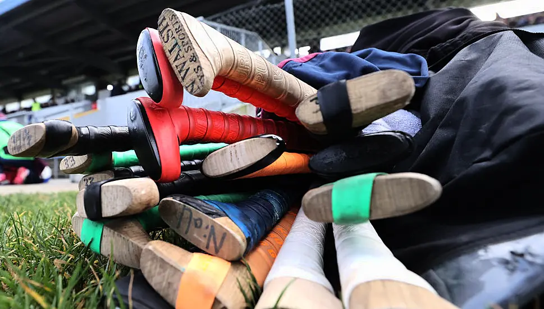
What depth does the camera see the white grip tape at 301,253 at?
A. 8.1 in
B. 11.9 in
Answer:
B
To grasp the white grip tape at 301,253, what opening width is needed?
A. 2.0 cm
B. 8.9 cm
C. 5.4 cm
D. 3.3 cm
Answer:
D
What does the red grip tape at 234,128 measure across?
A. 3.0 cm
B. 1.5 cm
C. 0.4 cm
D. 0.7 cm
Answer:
A
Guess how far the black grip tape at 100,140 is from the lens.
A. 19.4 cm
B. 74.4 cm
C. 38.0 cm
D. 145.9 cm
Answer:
C
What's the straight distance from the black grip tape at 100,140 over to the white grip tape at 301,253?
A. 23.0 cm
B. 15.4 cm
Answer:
A
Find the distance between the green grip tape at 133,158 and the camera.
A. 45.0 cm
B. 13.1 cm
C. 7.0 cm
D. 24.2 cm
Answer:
A
